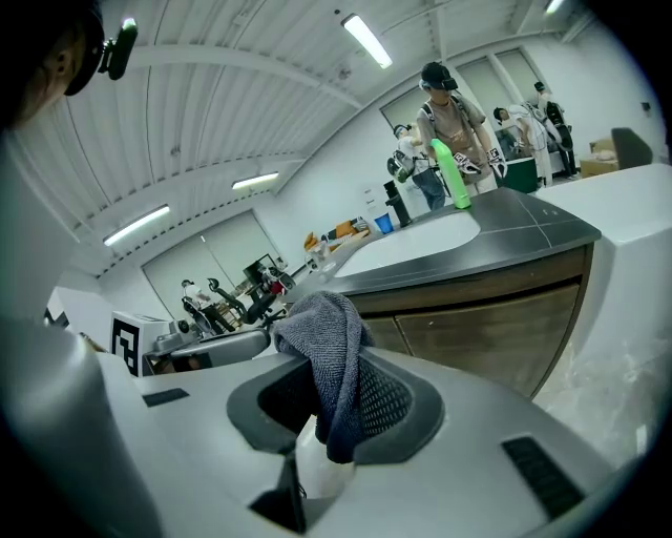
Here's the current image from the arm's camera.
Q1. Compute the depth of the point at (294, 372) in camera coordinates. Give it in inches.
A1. 2.8 inches

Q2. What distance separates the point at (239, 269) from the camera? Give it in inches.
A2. 157.0 inches

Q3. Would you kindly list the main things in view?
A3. Cloth, gripper, green bottle, dark bottle, blue cup, countertop, wooden cabinet, people, ceiling lights.

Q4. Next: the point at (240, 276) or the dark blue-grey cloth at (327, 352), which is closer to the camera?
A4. the dark blue-grey cloth at (327, 352)

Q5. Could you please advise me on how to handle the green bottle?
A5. Keep it upright and grip it gently.

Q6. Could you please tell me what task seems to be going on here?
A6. The gripper seems to be holding a cloth, perhaps to wipe down the counter.

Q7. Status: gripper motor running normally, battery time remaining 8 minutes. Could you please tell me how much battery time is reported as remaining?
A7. 8 minutes

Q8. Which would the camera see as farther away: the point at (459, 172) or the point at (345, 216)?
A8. the point at (345, 216)

